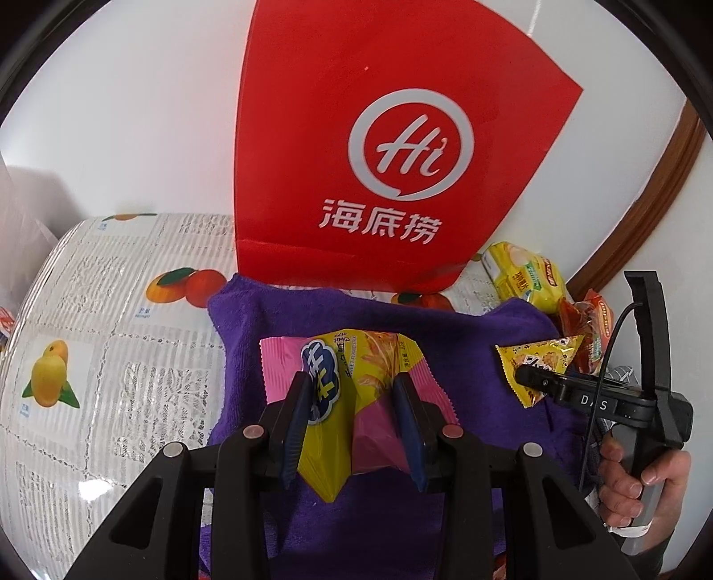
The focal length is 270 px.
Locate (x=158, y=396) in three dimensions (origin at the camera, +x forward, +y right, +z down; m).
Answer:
(0.157, -0.141, 0.063)

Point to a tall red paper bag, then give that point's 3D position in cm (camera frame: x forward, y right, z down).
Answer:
(357,111), at (12.7, 0.3, -11.3)

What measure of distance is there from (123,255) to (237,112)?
0.212 m

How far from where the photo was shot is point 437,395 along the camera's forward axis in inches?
5.18

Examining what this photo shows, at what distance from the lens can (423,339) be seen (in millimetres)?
236

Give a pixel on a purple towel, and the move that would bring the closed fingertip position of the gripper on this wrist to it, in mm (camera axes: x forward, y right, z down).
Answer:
(250, 321), offset (49, -69, -27)

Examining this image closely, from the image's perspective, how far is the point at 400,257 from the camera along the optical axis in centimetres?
23.4

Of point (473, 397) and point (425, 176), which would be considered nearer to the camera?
point (425, 176)

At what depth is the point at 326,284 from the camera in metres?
0.252

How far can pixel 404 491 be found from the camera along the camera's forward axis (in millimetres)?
162

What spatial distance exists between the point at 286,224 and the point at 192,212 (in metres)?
0.179

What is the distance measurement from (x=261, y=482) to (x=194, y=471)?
0.021 meters

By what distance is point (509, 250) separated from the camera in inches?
13.12

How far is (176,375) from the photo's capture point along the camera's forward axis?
17.1 cm

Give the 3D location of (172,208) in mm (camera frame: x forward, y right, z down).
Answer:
(270, -221, -125)

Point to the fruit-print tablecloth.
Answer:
(112, 334)

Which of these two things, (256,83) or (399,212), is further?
(399,212)

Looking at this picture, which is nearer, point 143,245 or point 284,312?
point 284,312

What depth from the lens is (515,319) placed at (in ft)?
0.867

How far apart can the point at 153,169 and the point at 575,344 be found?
47.6 cm
